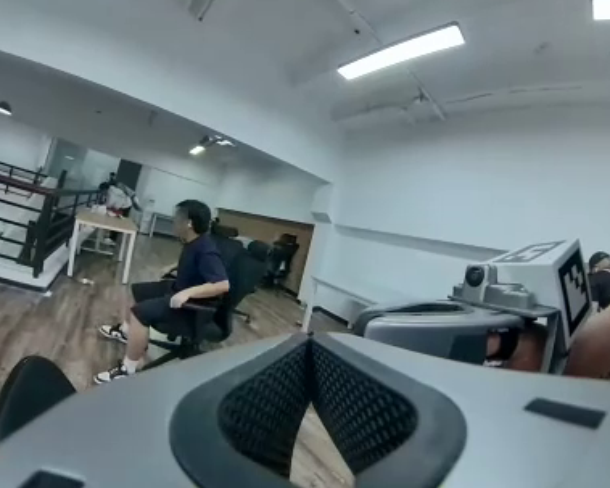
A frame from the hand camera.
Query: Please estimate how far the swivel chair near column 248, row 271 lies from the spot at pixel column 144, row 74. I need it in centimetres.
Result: About 229.2 cm
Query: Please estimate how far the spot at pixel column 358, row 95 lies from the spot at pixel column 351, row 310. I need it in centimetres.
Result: About 308.7 cm
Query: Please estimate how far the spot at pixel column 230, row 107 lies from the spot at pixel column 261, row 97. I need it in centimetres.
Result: About 48.3 cm
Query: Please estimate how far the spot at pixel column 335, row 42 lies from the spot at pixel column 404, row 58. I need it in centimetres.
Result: About 106.3 cm
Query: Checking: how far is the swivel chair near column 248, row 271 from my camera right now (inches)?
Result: About 73.5 in
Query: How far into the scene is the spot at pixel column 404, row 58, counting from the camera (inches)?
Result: About 61.8 in
